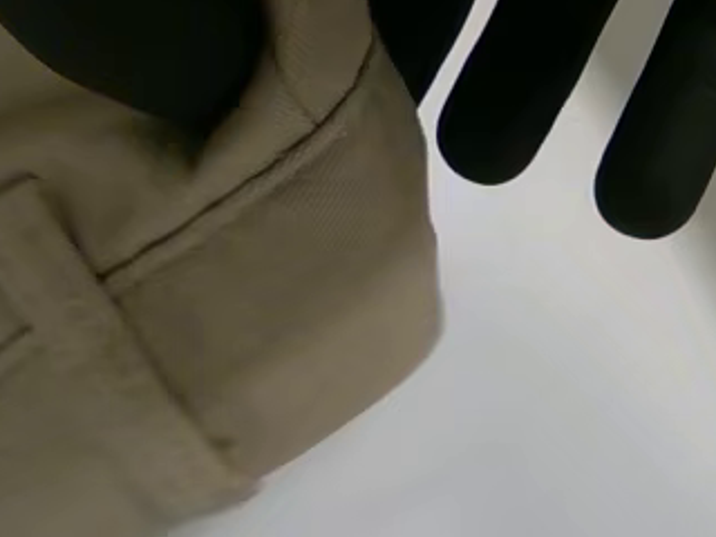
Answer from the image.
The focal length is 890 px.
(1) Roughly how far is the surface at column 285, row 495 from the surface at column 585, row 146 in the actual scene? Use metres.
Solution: 0.381m
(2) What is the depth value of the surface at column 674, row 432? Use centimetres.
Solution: 56.2cm
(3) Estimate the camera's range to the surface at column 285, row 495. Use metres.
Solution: 0.354m
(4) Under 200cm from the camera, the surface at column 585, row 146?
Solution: Yes
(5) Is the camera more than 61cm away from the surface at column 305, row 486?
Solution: No
